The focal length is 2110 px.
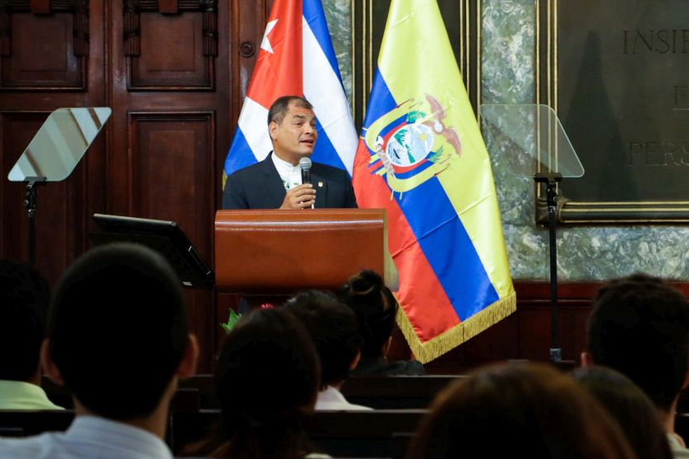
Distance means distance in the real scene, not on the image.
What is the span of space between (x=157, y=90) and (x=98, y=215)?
5221 mm

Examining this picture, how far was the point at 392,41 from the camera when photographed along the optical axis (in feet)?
39.3

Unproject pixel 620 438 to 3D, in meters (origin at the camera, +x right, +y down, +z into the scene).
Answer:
(0.23, 0.17, 1.73)

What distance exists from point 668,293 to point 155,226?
359 centimetres

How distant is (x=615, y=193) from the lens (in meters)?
12.9

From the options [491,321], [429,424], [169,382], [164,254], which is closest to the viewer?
[429,424]

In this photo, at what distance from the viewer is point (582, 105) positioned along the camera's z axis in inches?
507

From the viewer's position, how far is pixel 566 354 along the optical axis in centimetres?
1275

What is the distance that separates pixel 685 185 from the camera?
1287 centimetres

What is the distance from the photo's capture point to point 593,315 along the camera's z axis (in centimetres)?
428

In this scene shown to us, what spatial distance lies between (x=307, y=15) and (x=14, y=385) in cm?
758

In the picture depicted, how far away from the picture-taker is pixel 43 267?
1356 centimetres

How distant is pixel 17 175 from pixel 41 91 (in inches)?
123

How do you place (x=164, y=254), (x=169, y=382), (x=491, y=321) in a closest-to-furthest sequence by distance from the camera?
1. (x=169, y=382)
2. (x=164, y=254)
3. (x=491, y=321)

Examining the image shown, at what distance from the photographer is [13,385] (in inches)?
188

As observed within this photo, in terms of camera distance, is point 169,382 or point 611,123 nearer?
point 169,382

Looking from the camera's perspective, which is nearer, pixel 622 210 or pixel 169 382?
pixel 169 382

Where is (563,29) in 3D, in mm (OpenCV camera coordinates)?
(1332, -1217, 12862)

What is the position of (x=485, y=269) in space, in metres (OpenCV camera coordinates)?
(0.79, 0.22, 11.82)

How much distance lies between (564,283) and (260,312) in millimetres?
9037

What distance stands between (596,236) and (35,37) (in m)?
3.75

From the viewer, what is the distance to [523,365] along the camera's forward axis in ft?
6.00

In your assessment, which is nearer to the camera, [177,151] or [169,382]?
[169,382]
